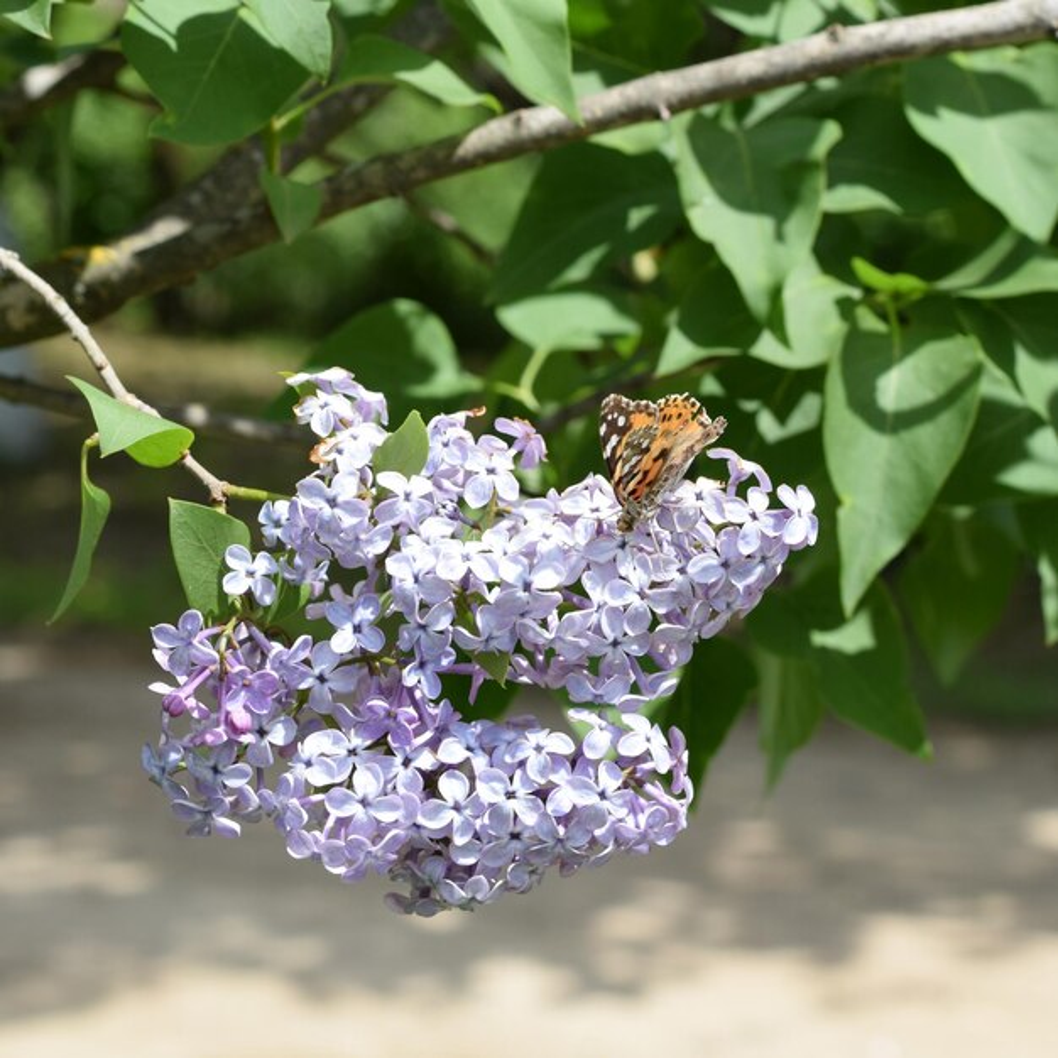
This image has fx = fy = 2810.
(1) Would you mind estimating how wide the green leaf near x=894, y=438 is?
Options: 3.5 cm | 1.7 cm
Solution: 3.5 cm
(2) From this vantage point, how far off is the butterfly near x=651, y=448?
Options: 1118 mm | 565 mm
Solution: 565 mm
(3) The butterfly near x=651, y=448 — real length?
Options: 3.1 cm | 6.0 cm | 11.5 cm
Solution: 3.1 cm
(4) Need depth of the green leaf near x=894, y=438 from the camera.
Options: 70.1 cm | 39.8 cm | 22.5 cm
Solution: 70.1 cm
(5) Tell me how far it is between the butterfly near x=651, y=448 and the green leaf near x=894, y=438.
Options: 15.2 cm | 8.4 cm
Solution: 15.2 cm
